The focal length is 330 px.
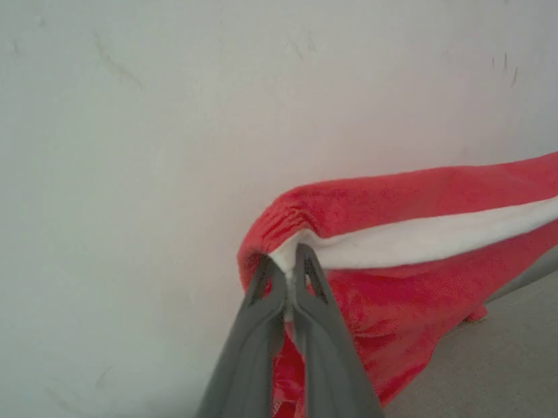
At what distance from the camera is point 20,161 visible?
0.181 meters

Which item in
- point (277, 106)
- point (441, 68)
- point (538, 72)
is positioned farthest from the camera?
point (538, 72)

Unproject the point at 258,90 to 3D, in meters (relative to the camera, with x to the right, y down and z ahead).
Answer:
(-0.012, -0.071, 0.205)

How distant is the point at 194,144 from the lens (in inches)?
8.20

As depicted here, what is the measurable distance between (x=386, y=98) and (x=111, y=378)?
327 mm

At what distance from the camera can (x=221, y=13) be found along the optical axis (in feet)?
0.584

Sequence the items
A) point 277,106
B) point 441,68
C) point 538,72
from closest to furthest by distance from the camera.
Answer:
point 277,106
point 441,68
point 538,72

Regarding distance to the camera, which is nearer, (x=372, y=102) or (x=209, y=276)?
(x=372, y=102)

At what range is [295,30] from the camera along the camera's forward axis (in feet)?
0.636

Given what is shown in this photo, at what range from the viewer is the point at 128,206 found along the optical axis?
0.703 feet

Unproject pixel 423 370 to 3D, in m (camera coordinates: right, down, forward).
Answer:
(0.119, 0.133, 0.255)

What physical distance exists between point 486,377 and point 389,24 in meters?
0.271

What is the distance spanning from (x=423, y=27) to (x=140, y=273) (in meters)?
0.259

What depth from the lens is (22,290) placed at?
0.717 ft

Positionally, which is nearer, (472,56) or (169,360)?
(472,56)

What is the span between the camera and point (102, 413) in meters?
0.308

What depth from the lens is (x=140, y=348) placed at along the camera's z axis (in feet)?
0.925

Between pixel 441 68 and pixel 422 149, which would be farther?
pixel 422 149

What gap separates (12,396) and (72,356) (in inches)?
2.43

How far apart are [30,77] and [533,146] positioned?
414mm

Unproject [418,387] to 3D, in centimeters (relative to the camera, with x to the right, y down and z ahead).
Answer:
(11.0, 14.1, 24.4)

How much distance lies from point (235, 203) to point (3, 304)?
6.52 inches

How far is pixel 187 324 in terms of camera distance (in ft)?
0.942
